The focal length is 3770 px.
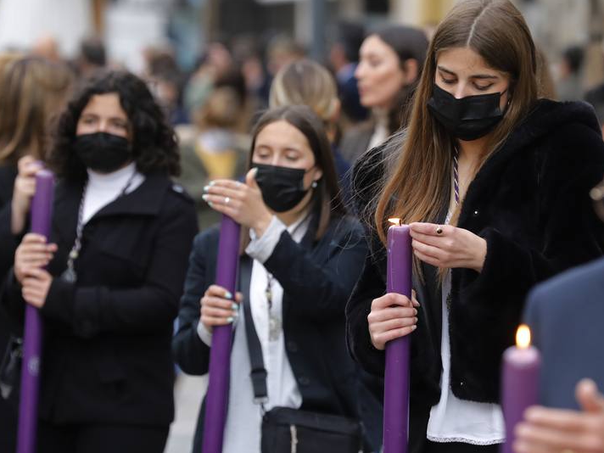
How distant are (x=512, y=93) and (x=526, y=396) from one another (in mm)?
3737

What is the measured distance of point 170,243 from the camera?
480 inches

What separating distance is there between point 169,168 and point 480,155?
3.13 metres

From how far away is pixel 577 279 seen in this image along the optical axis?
6.72 metres

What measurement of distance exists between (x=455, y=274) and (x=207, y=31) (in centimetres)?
7073

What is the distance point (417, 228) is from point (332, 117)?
5618 mm

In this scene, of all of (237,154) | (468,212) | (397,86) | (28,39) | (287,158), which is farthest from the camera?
(28,39)

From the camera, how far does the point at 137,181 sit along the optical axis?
486 inches

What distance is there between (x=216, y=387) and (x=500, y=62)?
1848mm

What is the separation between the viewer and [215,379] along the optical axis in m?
10.7

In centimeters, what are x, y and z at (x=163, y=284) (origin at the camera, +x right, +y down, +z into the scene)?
(-44, 19, 1209)

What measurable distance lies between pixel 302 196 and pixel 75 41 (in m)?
32.7

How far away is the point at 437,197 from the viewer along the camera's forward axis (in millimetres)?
9531

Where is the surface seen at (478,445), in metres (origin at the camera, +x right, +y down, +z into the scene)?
(0.43, 0.54, 9.22)

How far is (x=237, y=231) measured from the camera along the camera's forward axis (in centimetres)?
1067

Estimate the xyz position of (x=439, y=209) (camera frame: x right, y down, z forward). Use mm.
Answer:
(346, -42, 9515)

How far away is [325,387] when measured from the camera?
11.1 m

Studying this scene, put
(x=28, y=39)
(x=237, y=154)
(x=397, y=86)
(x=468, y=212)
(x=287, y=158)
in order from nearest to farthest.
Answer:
1. (x=468, y=212)
2. (x=287, y=158)
3. (x=397, y=86)
4. (x=237, y=154)
5. (x=28, y=39)

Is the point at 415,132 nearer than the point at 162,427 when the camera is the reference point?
Yes

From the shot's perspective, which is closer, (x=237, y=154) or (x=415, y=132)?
(x=415, y=132)

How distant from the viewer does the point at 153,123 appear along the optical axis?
12.3 metres

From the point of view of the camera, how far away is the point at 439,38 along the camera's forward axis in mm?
9387

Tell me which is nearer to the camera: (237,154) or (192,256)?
(192,256)
